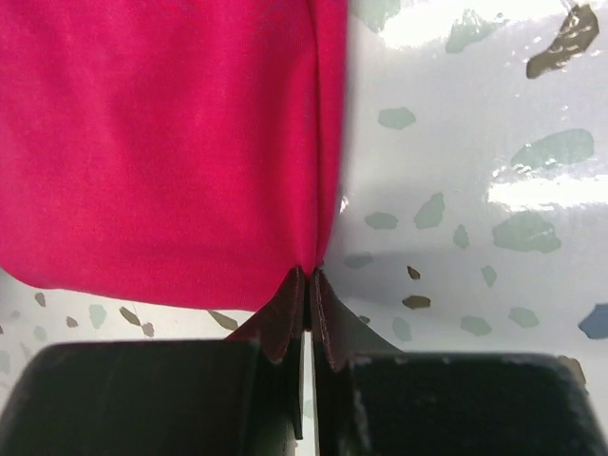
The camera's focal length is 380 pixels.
**please estimate depth for pixel 104,294
Tell me briefly.**
The z-distance from the camera to pixel 104,294 is 6.8 inches.

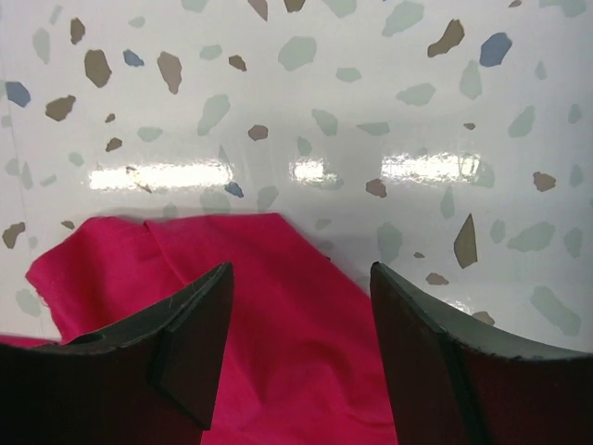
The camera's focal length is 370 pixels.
**please estimate depth for pixel 261,293
Tell me briefly.**
The z-distance from the camera to pixel 261,293 is 7.3 inches.

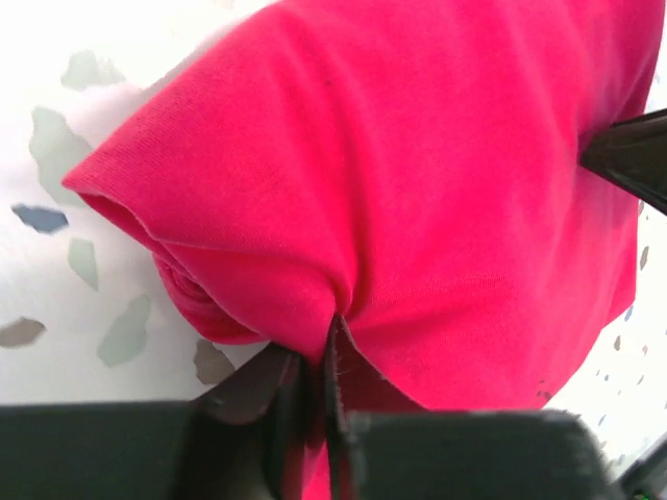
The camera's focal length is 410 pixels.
**please estimate depth for pixel 99,363
Tell me briefly.**
The z-distance from the camera to pixel 99,363 is 4.7 inches.

